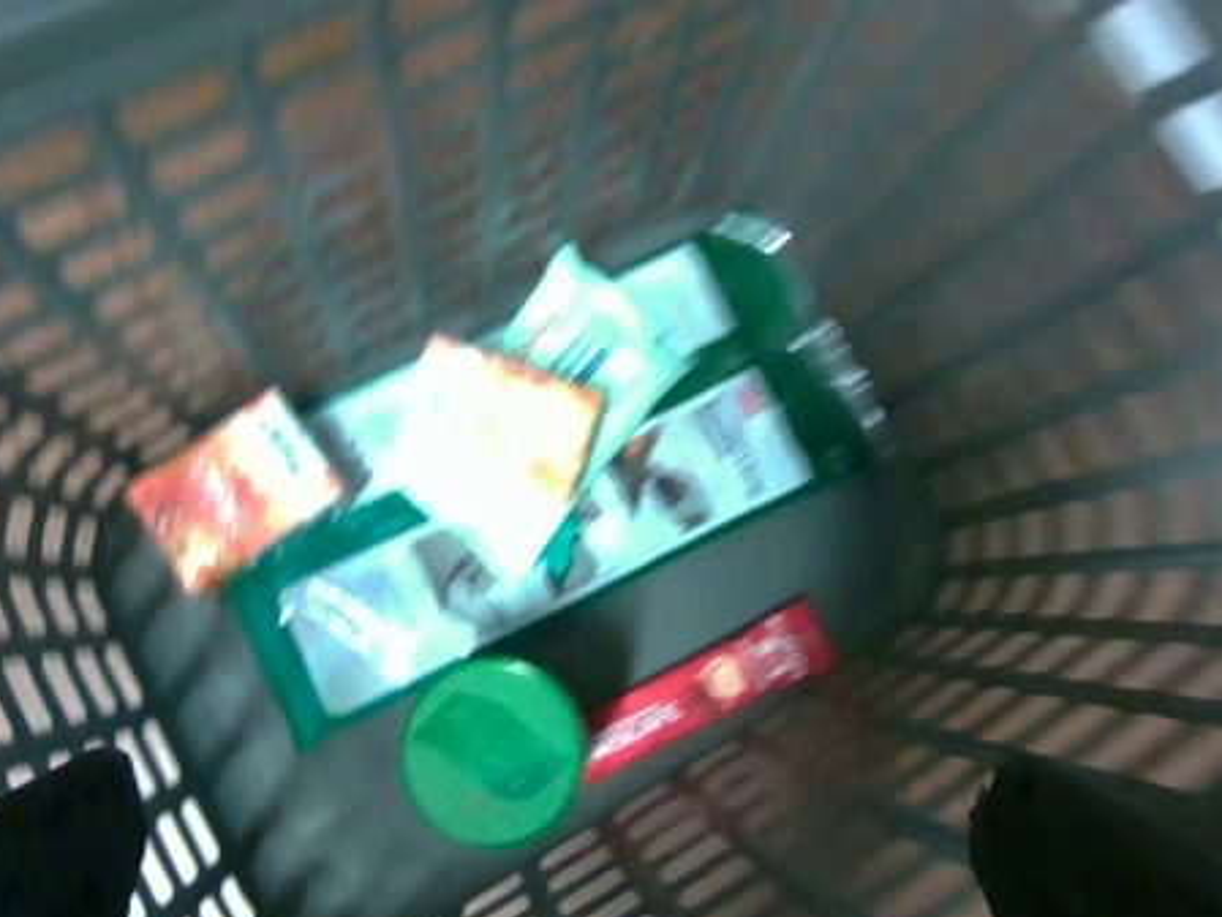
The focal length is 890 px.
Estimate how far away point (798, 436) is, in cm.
42.1
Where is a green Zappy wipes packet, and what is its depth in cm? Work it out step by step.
Position in the image: (581, 330)
Edges: (518, 314), (641, 422)
Size in pixels = sqrt((641 - 518)**2 + (422 - 314)**2) = 164 px
Real size ~ 7.5 cm
Depth = focal length * real size / size in pixels = 890 * 7.5 / 164 = 40.7 cm
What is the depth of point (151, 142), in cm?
22.2
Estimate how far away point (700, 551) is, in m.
0.412
